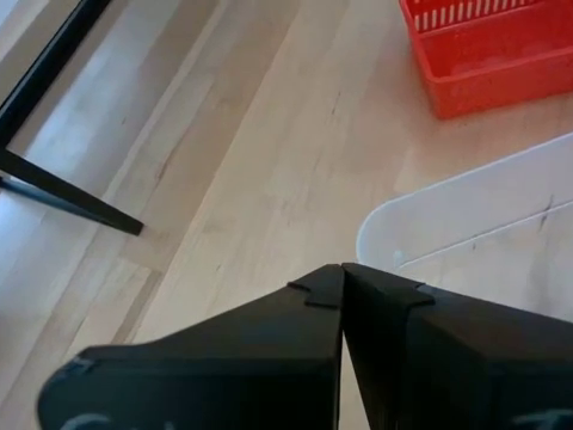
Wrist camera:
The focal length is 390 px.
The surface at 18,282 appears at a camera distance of 30.9 cm.
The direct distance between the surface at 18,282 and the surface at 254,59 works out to 27.4 cm.
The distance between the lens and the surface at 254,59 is 36.1 cm.
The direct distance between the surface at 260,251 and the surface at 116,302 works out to 11.1 cm.
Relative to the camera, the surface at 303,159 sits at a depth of 29.9 cm.
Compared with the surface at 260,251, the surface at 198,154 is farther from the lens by 5.3 cm.
